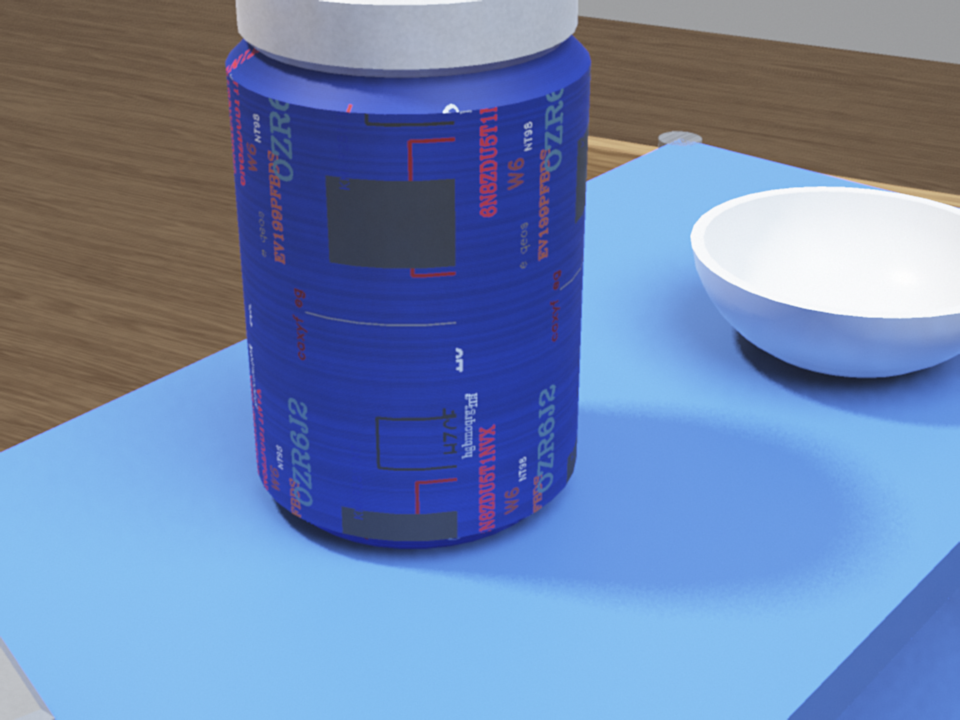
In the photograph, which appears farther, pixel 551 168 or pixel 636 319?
pixel 636 319

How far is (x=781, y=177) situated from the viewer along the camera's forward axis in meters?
0.494

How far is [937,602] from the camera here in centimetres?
30.9

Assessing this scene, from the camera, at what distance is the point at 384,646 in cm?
27.8

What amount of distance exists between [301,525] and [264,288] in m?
0.055

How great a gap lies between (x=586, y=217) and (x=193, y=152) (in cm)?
368.9

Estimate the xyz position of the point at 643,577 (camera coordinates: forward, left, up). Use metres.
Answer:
(0.297, -0.032, -0.043)

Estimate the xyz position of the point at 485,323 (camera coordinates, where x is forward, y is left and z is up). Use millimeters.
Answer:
(279, -1, 7)

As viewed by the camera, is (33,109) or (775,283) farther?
(33,109)

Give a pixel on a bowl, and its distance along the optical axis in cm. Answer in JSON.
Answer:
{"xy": [836, 270], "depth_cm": 40.8}

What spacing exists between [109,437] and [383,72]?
129 mm

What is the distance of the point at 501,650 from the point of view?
0.908 feet

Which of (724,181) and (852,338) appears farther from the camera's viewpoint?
(724,181)

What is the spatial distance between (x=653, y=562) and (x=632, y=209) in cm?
19.0

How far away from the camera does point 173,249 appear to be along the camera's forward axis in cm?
344.9

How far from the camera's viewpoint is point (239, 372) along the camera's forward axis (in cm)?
37.3

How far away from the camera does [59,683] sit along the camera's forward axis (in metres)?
0.268

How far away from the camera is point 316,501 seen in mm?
300
